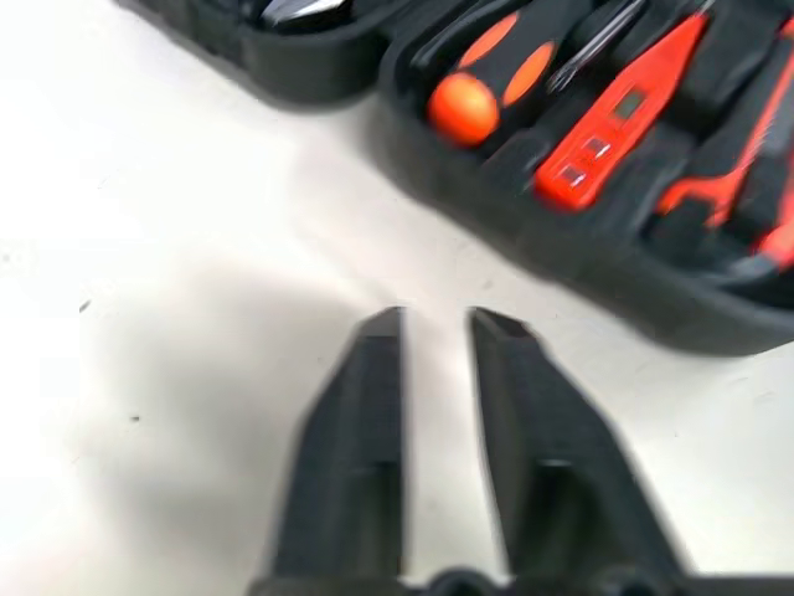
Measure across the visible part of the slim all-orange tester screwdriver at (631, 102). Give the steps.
Actual size ≈ 1.7 cm
Edges: (611, 85), (654, 121)
Size in the image = √((654 - 611)² + (121 - 85)²) = 56 px
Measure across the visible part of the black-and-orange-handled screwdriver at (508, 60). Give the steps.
Actual size ≈ 2.4 cm
Edges: (480, 37), (542, 89)
Size in the image = √((542 - 480)² + (89 - 37)²) = 81 px
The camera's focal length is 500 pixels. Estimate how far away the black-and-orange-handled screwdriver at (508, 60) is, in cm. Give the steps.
Distance from the camera = focal length · actual size / size in the image = 500 · 2.4 / 81 = 14.8 cm
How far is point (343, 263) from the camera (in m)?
0.138
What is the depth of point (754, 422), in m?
0.120
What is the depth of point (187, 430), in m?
0.117
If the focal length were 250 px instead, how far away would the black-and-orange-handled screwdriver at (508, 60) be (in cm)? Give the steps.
Distance from the camera = focal length · actual size / size in the image = 250 · 2.4 / 81 = 7.4 cm
